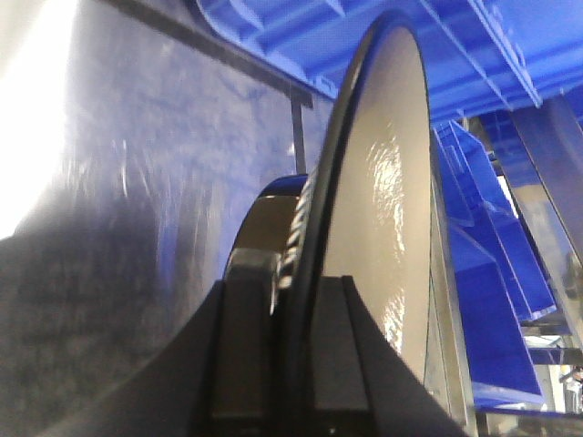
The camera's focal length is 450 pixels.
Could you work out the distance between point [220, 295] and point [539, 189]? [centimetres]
roughly 69.8 cm

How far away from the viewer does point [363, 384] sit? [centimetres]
roughly 7.9 cm

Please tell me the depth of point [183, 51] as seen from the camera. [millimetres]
roughly 334 mm

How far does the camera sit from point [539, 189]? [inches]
roughly 26.6 in

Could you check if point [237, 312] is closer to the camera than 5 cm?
no

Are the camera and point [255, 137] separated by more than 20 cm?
yes

